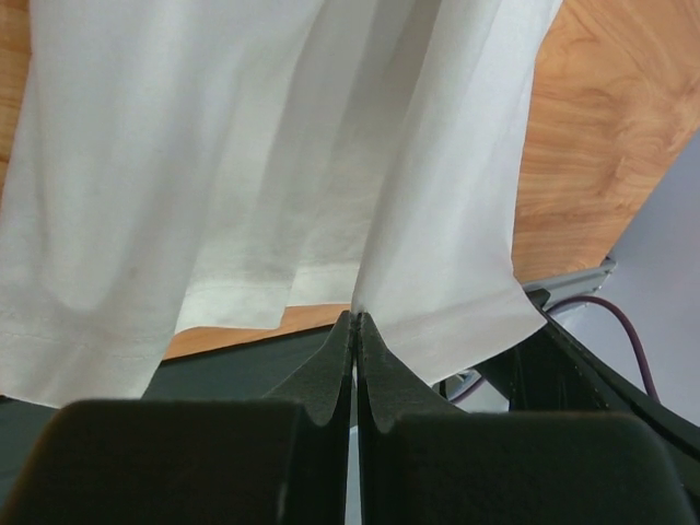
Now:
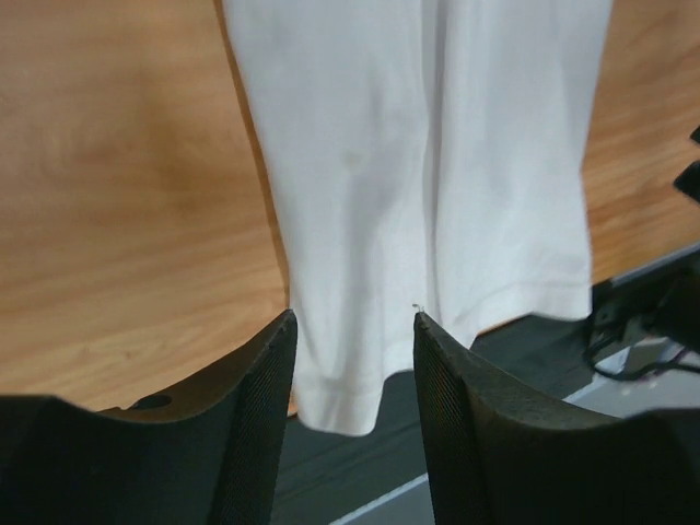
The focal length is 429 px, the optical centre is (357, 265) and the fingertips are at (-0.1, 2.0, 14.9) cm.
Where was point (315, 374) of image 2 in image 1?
[41, 294]
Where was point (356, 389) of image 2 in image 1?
[122, 333]
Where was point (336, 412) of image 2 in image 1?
[66, 371]
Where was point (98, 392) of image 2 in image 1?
out of view
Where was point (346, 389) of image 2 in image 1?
[100, 332]
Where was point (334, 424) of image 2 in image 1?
[55, 392]
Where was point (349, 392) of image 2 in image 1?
[106, 336]
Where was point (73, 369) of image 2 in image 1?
out of view
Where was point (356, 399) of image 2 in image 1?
[112, 354]
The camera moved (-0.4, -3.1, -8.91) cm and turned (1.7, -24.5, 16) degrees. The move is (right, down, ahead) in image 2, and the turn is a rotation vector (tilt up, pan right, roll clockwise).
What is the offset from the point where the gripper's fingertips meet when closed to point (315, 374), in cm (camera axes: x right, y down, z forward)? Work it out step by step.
Match in image 1: (41, 294)
Lens distortion: small
Without the rotation = (41, 294) rotated by (-1.7, 24.5, -16) degrees = (281, 349)
Shift in x = 281 − 315 = -34 px
Pixels from centre = 281 − 357 = -76 px
Depth = (focal length × move right − pixels from centre × move ahead) ÷ shift = (429 × (-0.4) − (-76) × (-8.91)) ÷ (-34) = (-171.6 − 677.16) ÷ (-34) = -848.76 ÷ (-34) = 25.0 cm
Right of the camera = (x − centre x) × depth ÷ focal length = (315 − 357) × 25.0 ÷ 429 = -2.4 cm
Down from the camera = (y − centre y) × depth ÷ focal length = (374 − 265) × 25.0 ÷ 429 = 6.4 cm
From the fingertips = (right, down, depth) − fingertips = (-2.4, 6.4, 25.0) − (-0.1, 2.0, 14.9) = (-2.3, 4.4, 10.1) cm
Would the fingertips close on that exact spot? no
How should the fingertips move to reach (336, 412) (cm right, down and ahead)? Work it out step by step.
Match in image 1: (66, 371)
Lens distortion: small, but the parallax is too slight for a reliable depth
Depth ≈ 24.1 cm
Right of the camera = (x − centre x) × depth ÷ focal length = (336 − 357) × 24.1 ÷ 429 = -1.2 cm
Down from the camera = (y − centre y) × depth ÷ focal length = (412 − 265) × 24.1 ÷ 429 = 8.3 cm
From the fingertips = (right, down, depth) − fingertips = (-1.2, 8.3, 24.1) − (-0.1, 2.0, 14.9) = (-1.1, 6.3, 9.2) cm
Would the fingertips close on that exact spot? no
